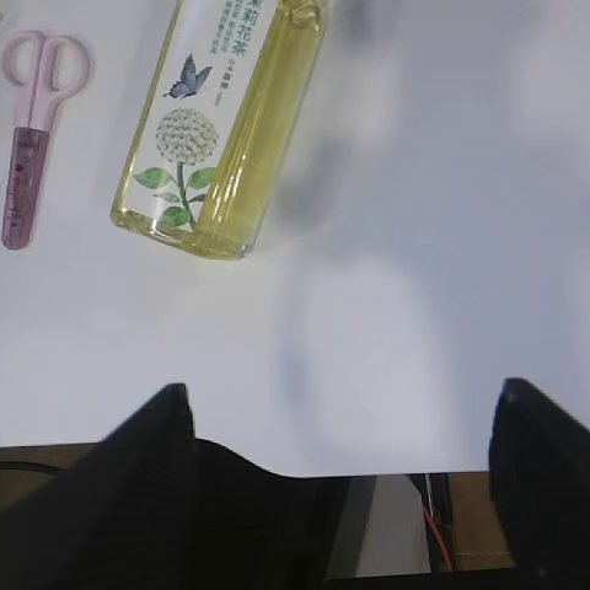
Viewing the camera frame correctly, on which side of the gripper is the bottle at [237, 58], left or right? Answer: left
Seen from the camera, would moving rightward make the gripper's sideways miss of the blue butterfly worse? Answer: yes
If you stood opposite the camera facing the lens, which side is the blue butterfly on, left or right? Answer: right
